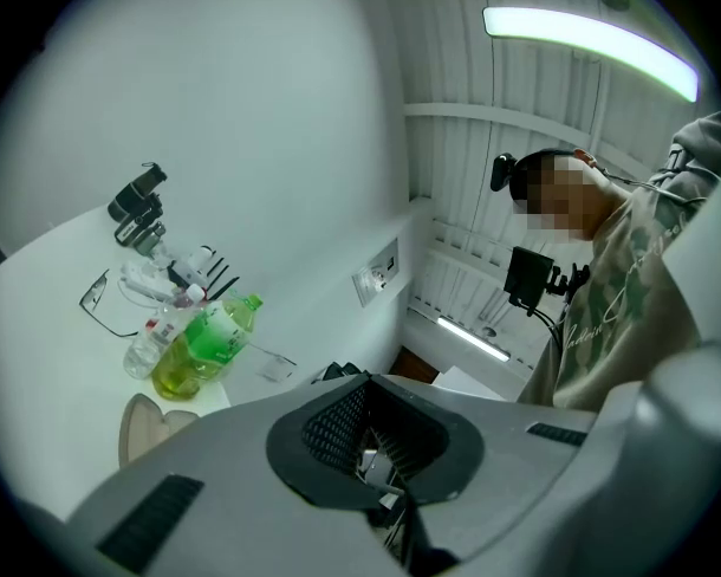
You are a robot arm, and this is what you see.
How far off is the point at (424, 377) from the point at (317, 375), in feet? The distance is about 13.4 feet.
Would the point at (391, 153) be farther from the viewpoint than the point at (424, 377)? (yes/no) No
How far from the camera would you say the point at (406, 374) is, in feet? That's 16.3 feet.
